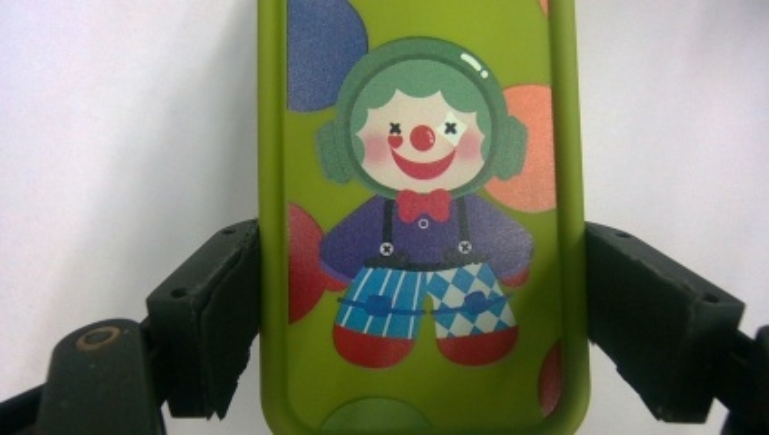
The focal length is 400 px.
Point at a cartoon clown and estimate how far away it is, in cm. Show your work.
Position in the image: (428, 251)
Edges: (419, 38), (428, 319)
Size in the image = √((428 − 419)² + (319 − 38)²) = 281 px
Actual size ≈ 6.0 cm
Depth = focal length × actual size ÷ size in the image = 400 × 6.0 ÷ 281 = 8.5 cm
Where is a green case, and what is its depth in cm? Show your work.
Position in the image: (423, 223)
Edges: (259, 218), (580, 214)
Size in the image = √((580 − 259)² + (218 − 214)²) = 321 px
Actual size ≈ 6.9 cm
Depth = focal length × actual size ÷ size in the image = 400 × 6.9 ÷ 321 = 8.6 cm
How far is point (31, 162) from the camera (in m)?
0.144
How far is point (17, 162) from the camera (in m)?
0.143
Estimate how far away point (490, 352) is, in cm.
8.3
